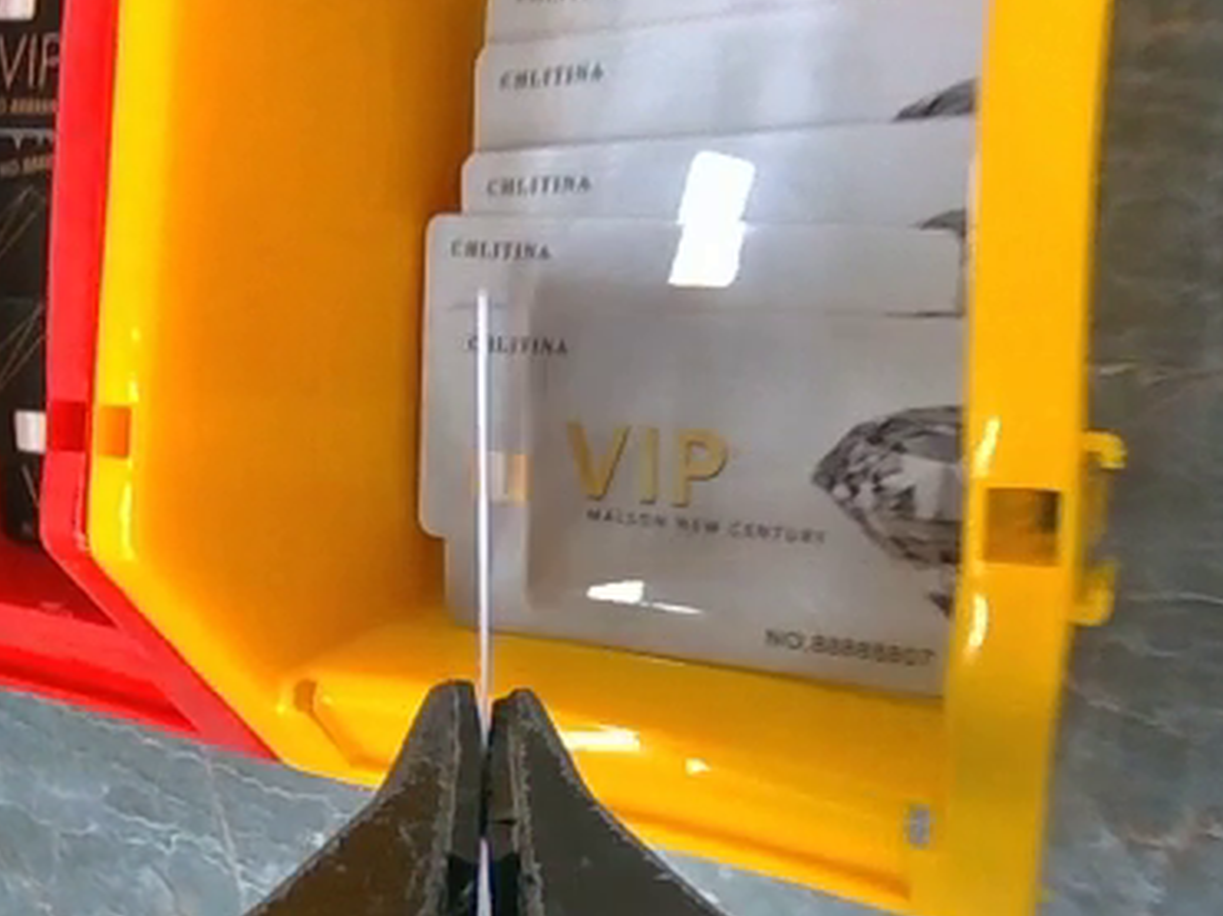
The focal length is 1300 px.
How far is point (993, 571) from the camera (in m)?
0.122
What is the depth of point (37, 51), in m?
0.259
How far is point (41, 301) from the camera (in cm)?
26.7
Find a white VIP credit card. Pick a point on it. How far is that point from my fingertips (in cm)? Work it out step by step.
Where the fingertips would meet: pixel (483, 717), depth ≈ 14.9 cm
White VIP credit card: pixel (796, 67), depth ≈ 18.6 cm
Forward = object depth − fingertip depth = 18.6 − 14.9 = 3.7 cm
Right of the fingertips ≈ 4.5 cm
Down from the fingertips ≈ -8.9 cm
Total distance = √(forward² + right² + down²) = √(3.7² + 4.5² + (-8.9)²) = 10.6 cm
